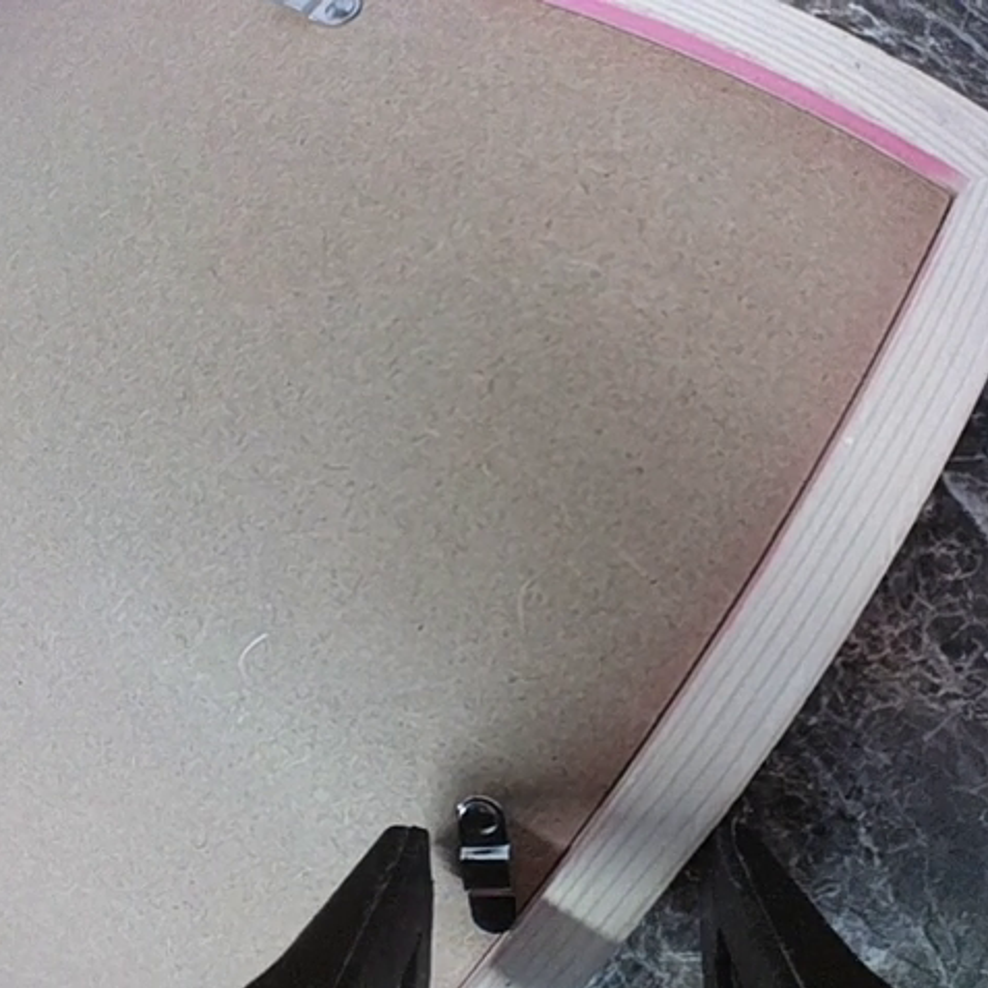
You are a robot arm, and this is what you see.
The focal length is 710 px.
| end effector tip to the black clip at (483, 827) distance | 1.5 cm |
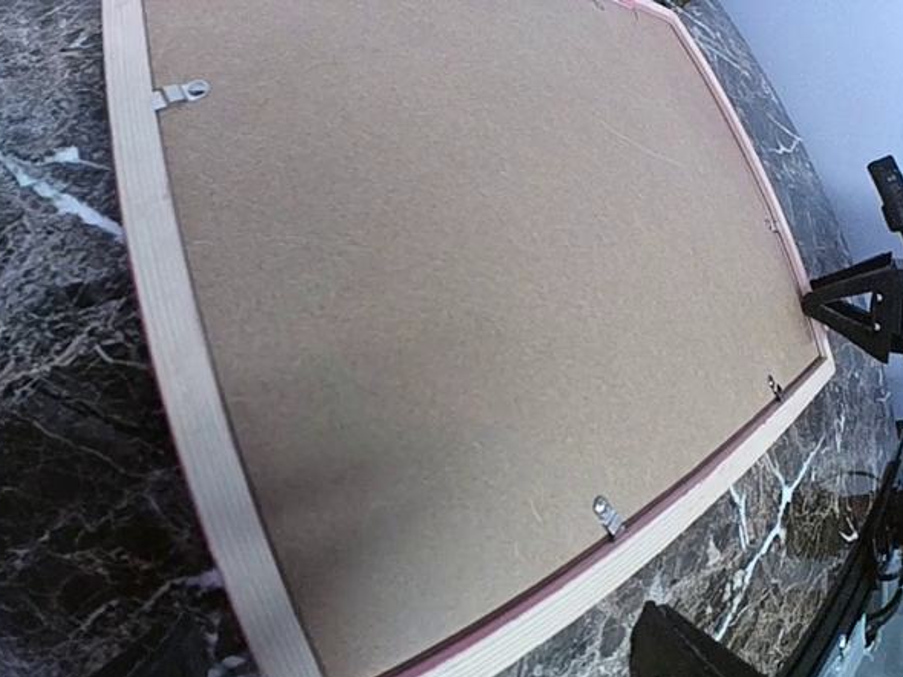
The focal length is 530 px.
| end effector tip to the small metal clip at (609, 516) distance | 11.8 cm |
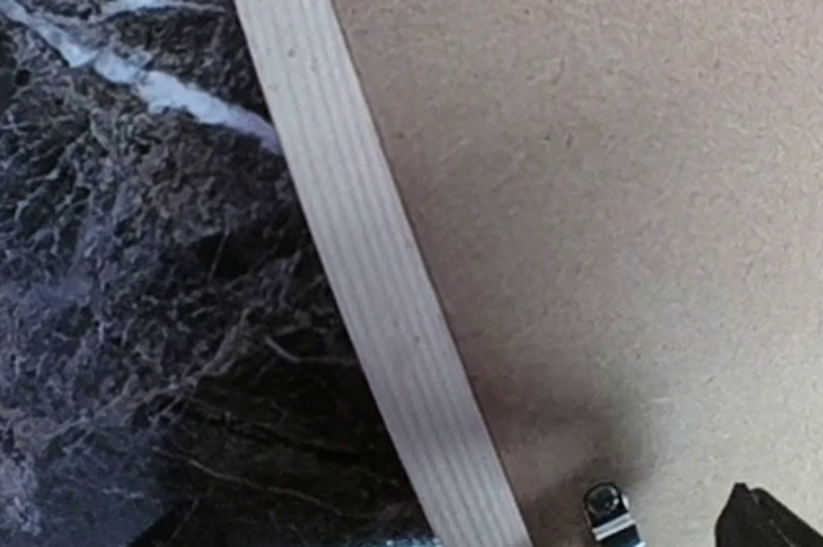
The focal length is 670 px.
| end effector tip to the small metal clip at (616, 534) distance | 3.1 cm |
